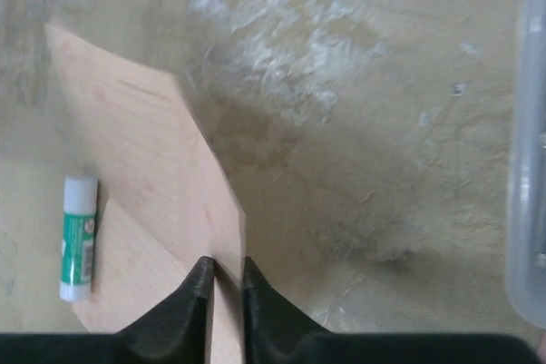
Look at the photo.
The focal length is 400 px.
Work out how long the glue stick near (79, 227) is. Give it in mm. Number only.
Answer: 81
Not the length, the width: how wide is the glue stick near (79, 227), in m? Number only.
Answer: 0.019
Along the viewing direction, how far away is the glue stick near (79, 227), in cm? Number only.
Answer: 24.7
